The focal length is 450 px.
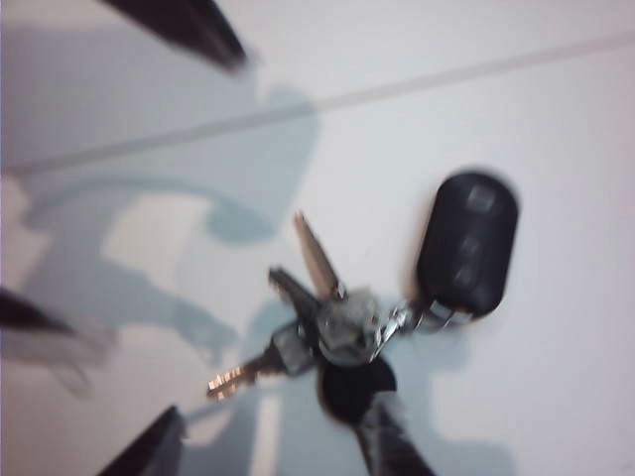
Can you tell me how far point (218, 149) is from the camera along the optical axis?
214 millimetres

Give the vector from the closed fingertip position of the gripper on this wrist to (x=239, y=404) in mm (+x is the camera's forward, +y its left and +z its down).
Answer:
(76, 23, 26)

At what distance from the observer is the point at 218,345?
17.9 cm

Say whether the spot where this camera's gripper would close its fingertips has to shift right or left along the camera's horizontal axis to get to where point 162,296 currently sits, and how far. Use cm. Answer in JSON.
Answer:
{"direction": "left", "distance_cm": 5.7}

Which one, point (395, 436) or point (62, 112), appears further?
point (62, 112)

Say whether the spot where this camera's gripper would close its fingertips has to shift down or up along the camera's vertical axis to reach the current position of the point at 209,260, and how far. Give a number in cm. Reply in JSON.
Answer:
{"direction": "up", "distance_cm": 2.7}

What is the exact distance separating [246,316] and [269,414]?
0.038 meters

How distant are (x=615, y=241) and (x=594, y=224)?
0.036ft

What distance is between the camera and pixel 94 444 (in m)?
0.165

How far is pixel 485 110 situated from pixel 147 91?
16.9cm

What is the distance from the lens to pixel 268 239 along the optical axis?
19.7cm

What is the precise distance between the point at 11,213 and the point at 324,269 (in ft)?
0.459

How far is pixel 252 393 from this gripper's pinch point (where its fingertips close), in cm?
8.3

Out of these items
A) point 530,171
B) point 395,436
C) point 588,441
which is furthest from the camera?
point 530,171

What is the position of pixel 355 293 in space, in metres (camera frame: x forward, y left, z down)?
(0.188, -0.014, 0.024)

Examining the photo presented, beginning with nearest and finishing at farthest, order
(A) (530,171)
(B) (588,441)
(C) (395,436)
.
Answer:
(C) (395,436) → (B) (588,441) → (A) (530,171)

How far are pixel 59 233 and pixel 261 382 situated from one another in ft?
0.358

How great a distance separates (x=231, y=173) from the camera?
0.209 m

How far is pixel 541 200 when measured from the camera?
8.15 inches

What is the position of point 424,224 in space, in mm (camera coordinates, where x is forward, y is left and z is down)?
(201, -45, -5)

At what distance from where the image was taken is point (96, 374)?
17.5 cm

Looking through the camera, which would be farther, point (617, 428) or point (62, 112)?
point (62, 112)

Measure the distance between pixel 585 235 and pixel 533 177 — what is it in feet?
0.113

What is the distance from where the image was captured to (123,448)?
16.6 cm

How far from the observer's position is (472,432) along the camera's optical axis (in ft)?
0.555

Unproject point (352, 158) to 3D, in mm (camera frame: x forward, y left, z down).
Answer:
(213, -14, -37)
